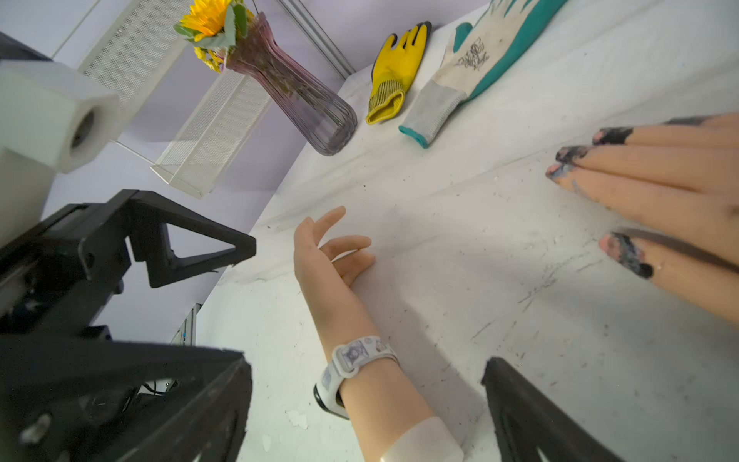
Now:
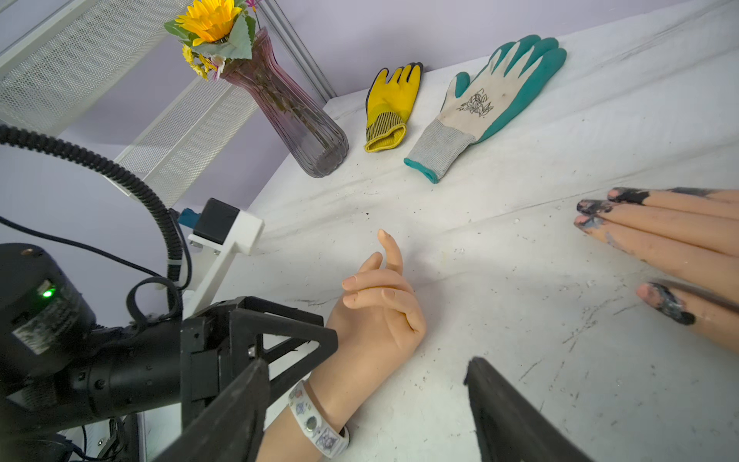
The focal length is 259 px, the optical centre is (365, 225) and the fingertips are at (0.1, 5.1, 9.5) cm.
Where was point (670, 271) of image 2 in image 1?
[634, 218]
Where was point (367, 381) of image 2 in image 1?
[331, 336]
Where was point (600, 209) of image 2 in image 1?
[576, 155]
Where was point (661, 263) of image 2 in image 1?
[624, 208]
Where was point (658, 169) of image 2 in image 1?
[662, 99]
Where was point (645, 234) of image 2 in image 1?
[613, 177]
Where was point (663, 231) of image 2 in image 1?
[632, 172]
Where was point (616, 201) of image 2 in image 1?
[599, 144]
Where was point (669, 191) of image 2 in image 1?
[661, 124]
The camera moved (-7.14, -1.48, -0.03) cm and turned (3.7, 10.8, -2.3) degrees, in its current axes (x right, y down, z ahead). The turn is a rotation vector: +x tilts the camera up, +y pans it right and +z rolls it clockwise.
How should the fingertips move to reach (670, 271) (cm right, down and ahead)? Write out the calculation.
In image 1: (634, 218)
Lens distortion: small
Corrected for the turn = (634, 218) rotated by (-3.7, -10.8, 2.3) degrees = (548, 243)
Parallax in x = 548 − 670 = -122 px
Pixels from centre = 548 − 365 = 183 px
Depth = (focal length × move right − pixels from centre × move ahead) ÷ parallax = (259 × (-7.14) − 183 × (-0.03)) ÷ (-122) = (-1849.26 − (-5.49)) ÷ (-122) = -1843.77 ÷ (-122) = 15.1 cm
Right of the camera ≈ 17.9 cm
Down from the camera ≈ 2.5 cm
From the fingertips = (right, down, depth) − fingertips = (17.9, 2.5, 15.1) − (0.1, 5.1, 9.5) = (17.8, -2.6, 5.6) cm
Would the fingertips close on that exact spot? no
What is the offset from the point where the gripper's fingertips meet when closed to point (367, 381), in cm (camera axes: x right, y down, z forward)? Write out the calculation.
In image 1: (331, 336)
Lens distortion: small
Corrected for the turn = (331, 336) rotated by (-3.7, -10.8, 2.3) degrees = (272, 360)
Parallax in x = 272 − 367 = -95 px
Pixels from centre = 272 − 365 = -93 px
Depth = (focal length × move right − pixels from centre × move ahead) ÷ parallax = (259 × (-7.14) − (-93) × (-0.03)) ÷ (-95) = (-1849.26 − 2.79) ÷ (-95) = -1852.05 ÷ (-95) = 19.5 cm
Right of the camera ≈ 0.2 cm
Down from the camera ≈ 11.0 cm
From the fingertips = (right, down, depth) − fingertips = (0.2, 11.0, 19.5) − (0.1, 5.1, 9.5) = (0.1, 5.9, 10.0) cm
Would the fingertips close on that exact spot? no
